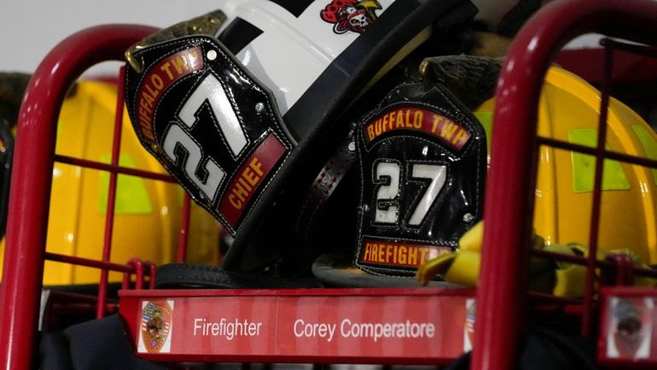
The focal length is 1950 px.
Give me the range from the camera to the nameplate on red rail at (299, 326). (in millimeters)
1447 mm
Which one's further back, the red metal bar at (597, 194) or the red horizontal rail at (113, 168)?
The red horizontal rail
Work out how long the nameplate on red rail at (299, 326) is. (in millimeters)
254 mm
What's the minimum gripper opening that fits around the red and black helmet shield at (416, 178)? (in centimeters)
9.5 cm
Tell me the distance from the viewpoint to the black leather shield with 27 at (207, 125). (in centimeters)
160.6 cm
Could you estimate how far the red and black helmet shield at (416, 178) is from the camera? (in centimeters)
146.8 cm
